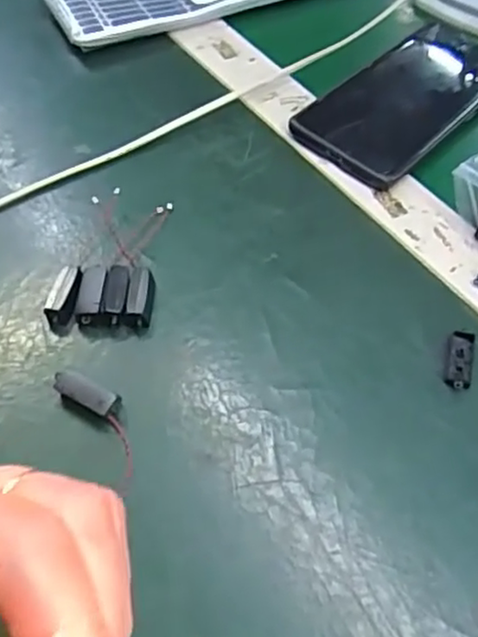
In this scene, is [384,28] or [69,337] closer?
[69,337]

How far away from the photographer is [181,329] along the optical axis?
32.4 cm

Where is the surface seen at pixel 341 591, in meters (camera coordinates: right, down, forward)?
(0.039, 0.104, 0.262)

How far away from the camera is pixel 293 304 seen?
1.104 ft

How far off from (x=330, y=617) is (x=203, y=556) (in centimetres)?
5.3

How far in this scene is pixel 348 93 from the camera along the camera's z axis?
0.415 m

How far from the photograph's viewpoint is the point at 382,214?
368 mm

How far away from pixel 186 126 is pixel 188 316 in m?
0.134

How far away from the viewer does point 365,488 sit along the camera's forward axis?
11.24 inches

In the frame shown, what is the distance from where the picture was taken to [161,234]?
0.354 metres

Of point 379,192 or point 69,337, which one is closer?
point 69,337

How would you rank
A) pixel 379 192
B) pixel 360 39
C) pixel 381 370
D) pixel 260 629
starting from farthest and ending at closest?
pixel 360 39, pixel 379 192, pixel 381 370, pixel 260 629

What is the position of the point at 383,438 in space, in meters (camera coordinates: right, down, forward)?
(0.063, 0.052, 0.295)

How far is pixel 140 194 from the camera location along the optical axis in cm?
36.5

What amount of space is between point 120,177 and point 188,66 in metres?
0.111

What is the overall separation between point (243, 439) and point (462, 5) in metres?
0.375

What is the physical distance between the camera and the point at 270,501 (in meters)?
0.280

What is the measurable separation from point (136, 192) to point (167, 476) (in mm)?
158

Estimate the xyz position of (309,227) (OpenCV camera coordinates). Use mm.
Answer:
(39, -51, 369)

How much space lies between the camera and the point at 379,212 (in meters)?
0.368

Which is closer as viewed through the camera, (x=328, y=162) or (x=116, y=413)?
(x=116, y=413)

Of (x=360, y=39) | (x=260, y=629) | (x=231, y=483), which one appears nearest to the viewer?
(x=260, y=629)
